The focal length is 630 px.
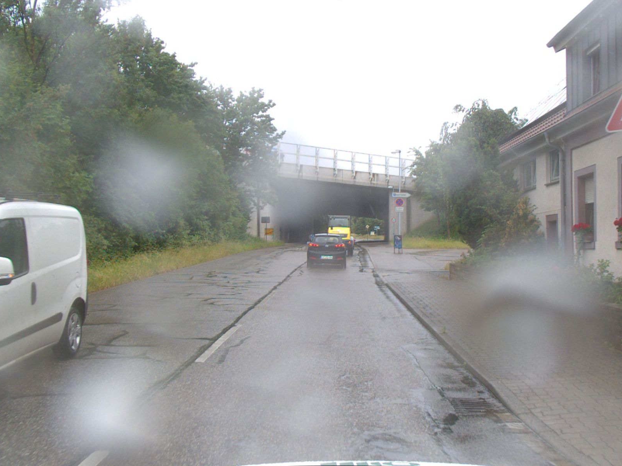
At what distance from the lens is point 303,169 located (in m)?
73.4

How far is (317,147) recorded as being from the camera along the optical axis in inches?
2925

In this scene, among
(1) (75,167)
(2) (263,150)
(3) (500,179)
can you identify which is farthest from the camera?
(2) (263,150)

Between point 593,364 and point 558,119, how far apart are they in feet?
9.09

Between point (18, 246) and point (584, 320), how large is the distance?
24.6 feet

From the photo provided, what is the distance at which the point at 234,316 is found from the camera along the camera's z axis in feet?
36.6

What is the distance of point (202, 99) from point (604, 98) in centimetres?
5066

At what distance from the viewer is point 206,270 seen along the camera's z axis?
23.9 metres

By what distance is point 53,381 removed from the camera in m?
6.42

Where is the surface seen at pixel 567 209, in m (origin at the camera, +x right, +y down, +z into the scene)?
(6.61, -0.58, 15.89)

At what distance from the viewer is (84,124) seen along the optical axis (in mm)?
23926

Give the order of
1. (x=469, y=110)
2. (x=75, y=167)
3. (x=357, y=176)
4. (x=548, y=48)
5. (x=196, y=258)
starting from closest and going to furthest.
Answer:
(x=548, y=48) < (x=75, y=167) < (x=469, y=110) < (x=196, y=258) < (x=357, y=176)

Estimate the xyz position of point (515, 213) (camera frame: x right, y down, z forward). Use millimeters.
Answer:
(5261, -475, 15964)

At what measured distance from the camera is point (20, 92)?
18.5 metres

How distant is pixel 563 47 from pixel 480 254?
12.4 meters

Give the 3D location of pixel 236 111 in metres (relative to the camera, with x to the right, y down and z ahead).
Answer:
(-7.11, -11.11, 60.26)

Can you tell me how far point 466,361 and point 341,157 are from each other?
69137 mm

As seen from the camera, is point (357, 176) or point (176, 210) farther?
point (357, 176)

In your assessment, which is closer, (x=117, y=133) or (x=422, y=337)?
(x=422, y=337)

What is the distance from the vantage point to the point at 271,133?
61.9 m

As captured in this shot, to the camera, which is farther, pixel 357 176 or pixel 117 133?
pixel 357 176

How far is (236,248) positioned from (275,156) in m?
19.1

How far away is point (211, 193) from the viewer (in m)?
42.5
